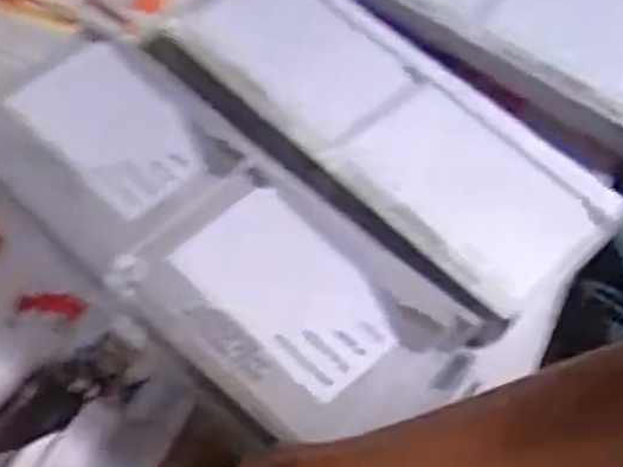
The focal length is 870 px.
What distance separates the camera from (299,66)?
1.873 ft

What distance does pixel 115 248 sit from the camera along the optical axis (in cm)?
49.0

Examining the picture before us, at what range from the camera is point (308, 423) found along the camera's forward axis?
0.43 m

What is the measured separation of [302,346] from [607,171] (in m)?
0.25

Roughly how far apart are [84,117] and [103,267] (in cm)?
9.3

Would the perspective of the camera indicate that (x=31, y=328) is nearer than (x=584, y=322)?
Yes

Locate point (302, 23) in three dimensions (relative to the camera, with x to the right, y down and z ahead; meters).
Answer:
(-0.006, -0.143, 0.588)

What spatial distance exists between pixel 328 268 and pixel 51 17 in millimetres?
339

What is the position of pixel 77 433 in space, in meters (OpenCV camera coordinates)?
(-0.127, 0.108, 0.472)

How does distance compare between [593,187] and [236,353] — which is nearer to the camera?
[236,353]

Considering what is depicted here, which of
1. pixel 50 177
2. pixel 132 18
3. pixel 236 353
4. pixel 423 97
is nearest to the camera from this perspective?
pixel 236 353

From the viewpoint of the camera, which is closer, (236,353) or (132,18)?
(236,353)

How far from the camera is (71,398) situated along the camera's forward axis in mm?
496

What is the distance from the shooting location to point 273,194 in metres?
0.50

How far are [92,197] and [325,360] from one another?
0.550 feet

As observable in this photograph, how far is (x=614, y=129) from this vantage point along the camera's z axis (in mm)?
556

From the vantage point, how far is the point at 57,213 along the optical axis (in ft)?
1.61

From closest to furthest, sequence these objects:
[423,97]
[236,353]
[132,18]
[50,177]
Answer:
[236,353]
[50,177]
[423,97]
[132,18]

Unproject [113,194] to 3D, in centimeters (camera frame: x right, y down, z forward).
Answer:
(-11.4, -2.2, 50.2)

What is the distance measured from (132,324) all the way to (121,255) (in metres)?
0.04

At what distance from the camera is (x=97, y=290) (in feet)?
1.56

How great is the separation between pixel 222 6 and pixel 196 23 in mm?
28

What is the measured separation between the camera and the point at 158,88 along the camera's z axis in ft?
1.73
